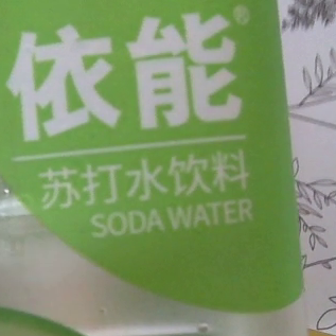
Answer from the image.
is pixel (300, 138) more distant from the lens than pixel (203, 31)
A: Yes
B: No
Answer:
A: Yes
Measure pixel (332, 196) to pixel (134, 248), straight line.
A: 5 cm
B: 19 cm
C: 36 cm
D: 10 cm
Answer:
D: 10 cm
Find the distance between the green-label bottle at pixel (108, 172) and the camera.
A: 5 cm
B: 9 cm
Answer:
A: 5 cm
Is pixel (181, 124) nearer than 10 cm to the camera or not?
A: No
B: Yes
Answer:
B: Yes
